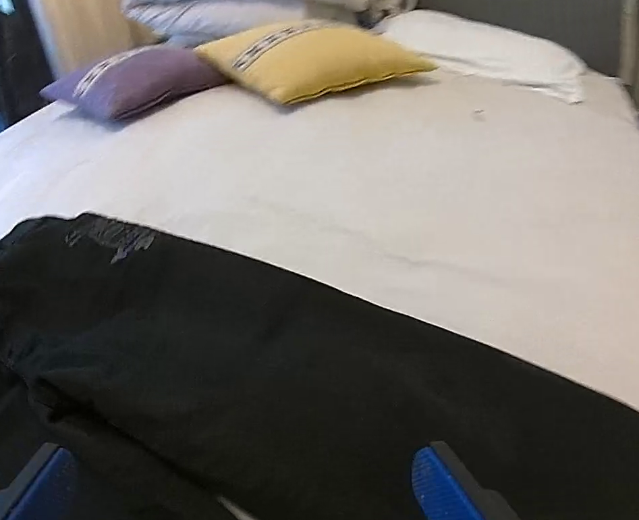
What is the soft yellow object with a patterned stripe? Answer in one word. Cushion
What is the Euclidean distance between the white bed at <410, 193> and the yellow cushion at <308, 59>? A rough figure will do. 42 centimeters
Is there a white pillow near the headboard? Yes, a white pillow is lying near the headboard.
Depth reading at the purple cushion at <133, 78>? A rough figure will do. 74 centimeters
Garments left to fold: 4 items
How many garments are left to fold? 4 items
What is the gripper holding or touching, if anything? The gripper's open jaws are over the black fabric, but it doesn't appear to be gripping anything.
